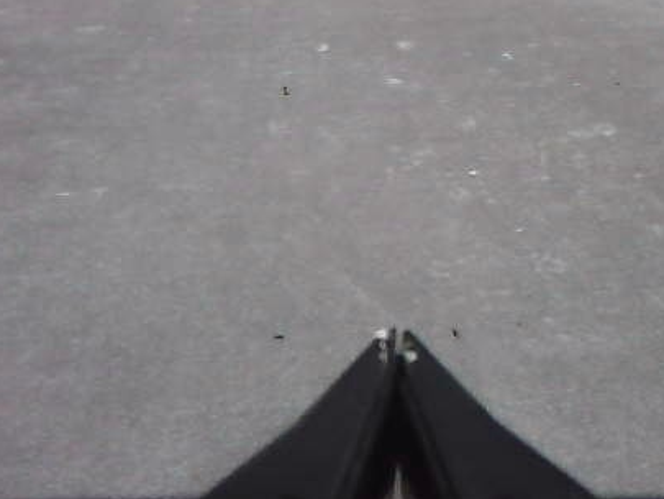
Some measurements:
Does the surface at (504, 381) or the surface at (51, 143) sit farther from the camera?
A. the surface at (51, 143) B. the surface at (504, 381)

A

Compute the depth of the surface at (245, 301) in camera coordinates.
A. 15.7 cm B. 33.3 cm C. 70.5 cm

B

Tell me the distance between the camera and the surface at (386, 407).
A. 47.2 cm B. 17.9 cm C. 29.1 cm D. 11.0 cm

D

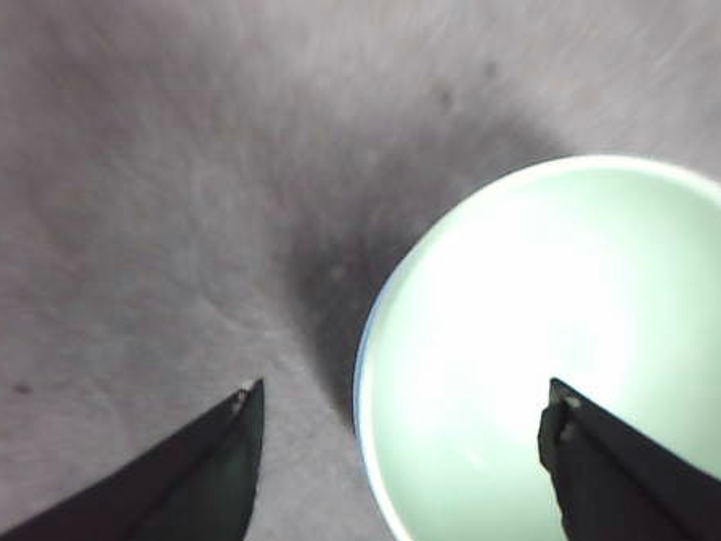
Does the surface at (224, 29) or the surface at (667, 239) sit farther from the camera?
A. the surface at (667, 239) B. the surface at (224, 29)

B

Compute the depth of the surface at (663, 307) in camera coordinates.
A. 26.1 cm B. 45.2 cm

A

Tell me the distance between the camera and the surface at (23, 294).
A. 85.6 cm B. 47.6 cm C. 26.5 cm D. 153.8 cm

C

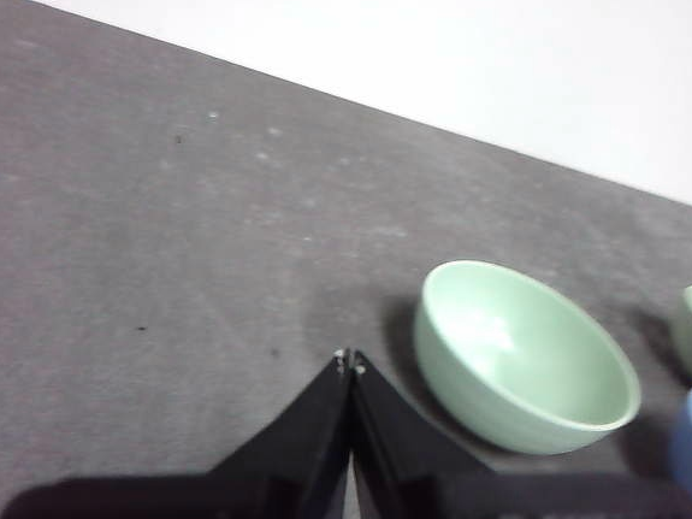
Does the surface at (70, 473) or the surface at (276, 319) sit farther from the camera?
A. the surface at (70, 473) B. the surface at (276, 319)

B

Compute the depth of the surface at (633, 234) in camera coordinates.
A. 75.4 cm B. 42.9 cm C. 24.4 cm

A

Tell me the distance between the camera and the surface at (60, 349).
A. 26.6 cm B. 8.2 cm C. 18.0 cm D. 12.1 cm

A

